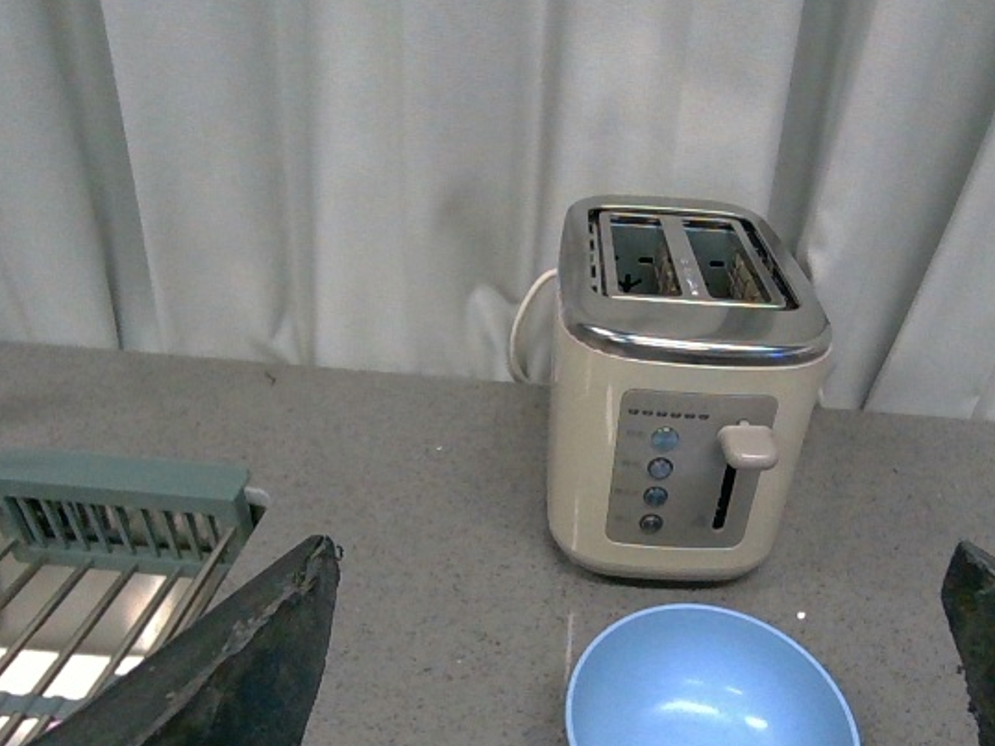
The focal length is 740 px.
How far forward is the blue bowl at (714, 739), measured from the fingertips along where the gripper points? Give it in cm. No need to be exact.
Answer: about 17cm
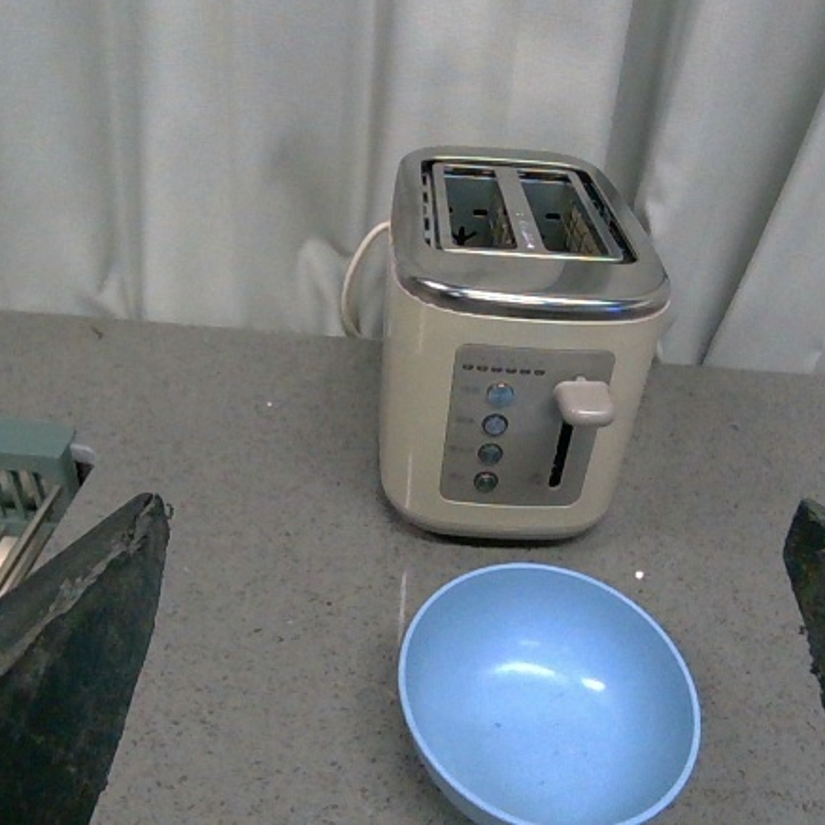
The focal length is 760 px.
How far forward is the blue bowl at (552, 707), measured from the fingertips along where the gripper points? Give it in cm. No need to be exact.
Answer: about 17cm
